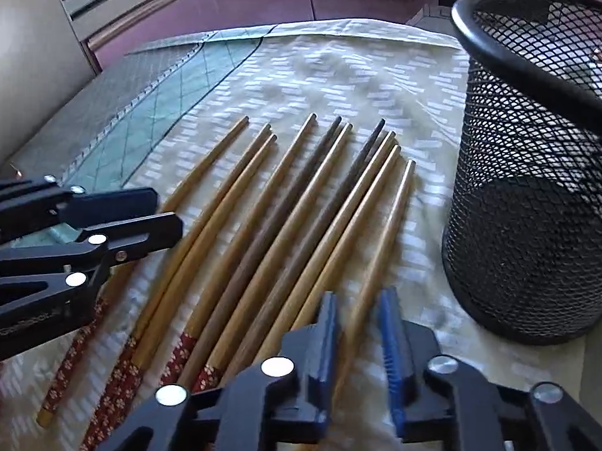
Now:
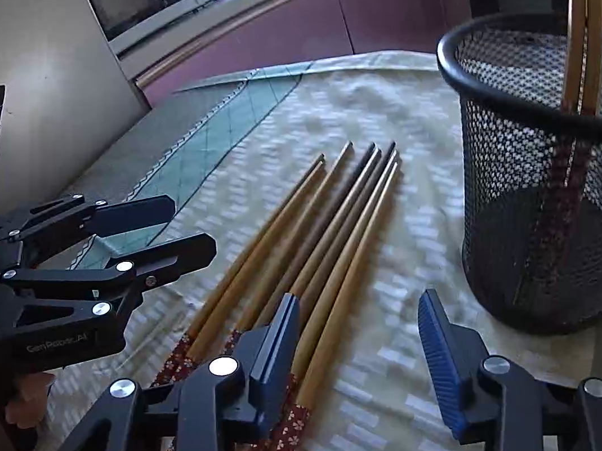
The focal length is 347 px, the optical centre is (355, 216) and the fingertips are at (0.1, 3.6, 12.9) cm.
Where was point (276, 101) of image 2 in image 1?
[233, 65]
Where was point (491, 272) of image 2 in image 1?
[477, 274]
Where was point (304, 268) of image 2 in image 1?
[266, 259]
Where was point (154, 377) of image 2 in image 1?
[102, 386]
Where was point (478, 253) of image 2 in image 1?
[463, 251]
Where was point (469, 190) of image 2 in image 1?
[460, 175]
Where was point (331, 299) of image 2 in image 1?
[302, 298]
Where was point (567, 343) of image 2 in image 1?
[558, 353]
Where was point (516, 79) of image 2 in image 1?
[540, 54]
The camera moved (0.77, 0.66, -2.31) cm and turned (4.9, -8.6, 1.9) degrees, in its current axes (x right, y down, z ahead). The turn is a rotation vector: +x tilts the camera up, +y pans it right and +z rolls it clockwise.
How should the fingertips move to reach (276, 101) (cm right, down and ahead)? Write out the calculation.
Match in image 1: (233, 65)
Lens distortion: too large to triangulate
Depth ≈ 32.5 cm
Right of the camera ≈ -7.8 cm
Down from the camera ≈ -11.5 cm
Offset = (right, down, depth) - fingertips = (-7.8, -11.5, 32.5) - (0.1, 3.6, 12.9) = (-7.9, -15.1, 19.6) cm
Between the fingers? no
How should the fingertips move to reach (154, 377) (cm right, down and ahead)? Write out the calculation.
Match in image 1: (102, 386)
Lens distortion: too large to triangulate
Depth ≈ 14.4 cm
Right of the camera ≈ -10.5 cm
Down from the camera ≈ 8.4 cm
Offset = (right, down, depth) - fingertips = (-10.5, 8.4, 14.4) - (0.1, 3.6, 12.9) = (-10.6, 4.8, 1.5) cm
Between the fingers? no
